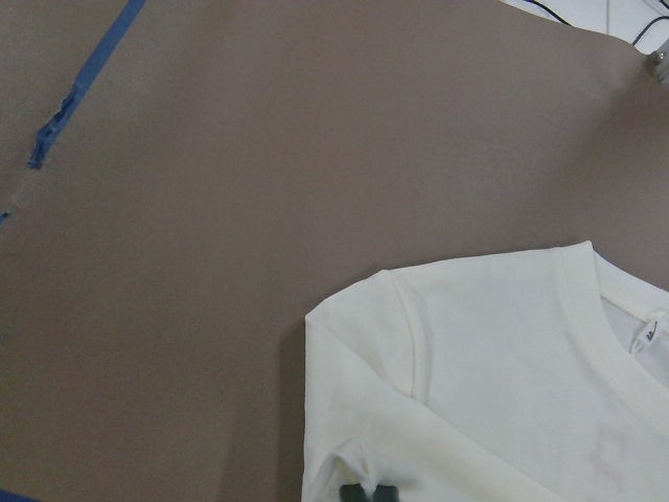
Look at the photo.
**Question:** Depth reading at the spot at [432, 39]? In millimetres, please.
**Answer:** 348 millimetres.

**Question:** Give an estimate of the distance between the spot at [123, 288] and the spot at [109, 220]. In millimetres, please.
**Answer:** 38 millimetres.

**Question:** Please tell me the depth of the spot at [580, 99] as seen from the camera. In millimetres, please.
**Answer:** 353 millimetres.

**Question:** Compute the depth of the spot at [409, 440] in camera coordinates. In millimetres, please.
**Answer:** 214 millimetres.

